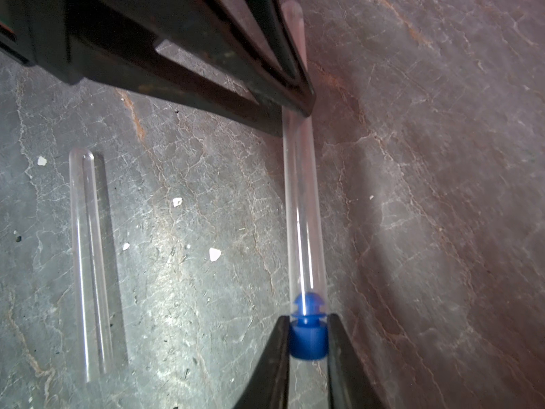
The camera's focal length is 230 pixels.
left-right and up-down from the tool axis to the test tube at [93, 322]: 0.139 metres to the left; 0.045 metres down
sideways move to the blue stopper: 0.001 metres to the right
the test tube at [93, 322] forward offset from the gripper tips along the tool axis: 0.037 metres
